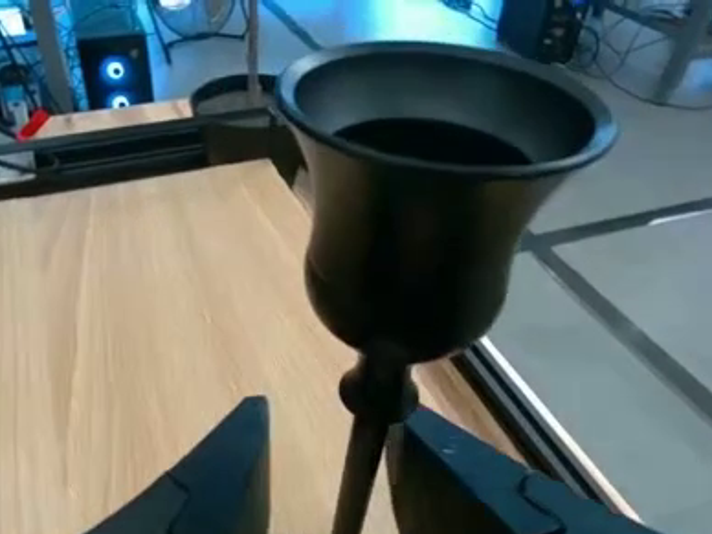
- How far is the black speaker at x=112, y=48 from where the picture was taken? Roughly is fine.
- about 197 cm
